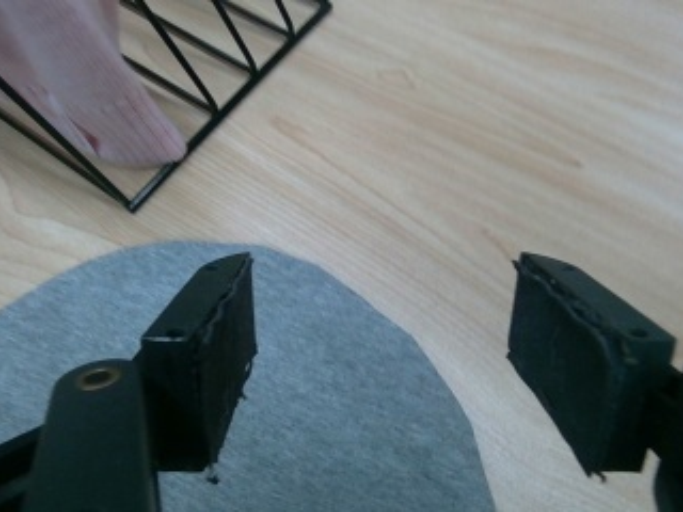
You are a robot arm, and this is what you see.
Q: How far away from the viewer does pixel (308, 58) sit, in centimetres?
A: 24.9 centimetres
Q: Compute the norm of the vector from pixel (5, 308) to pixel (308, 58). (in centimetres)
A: 18.5 centimetres
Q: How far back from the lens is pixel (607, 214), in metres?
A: 0.212 metres
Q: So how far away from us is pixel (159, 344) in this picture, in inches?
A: 2.6 inches
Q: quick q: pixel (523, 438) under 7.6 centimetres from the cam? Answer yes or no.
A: No
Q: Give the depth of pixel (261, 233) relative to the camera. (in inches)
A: 8.3 inches
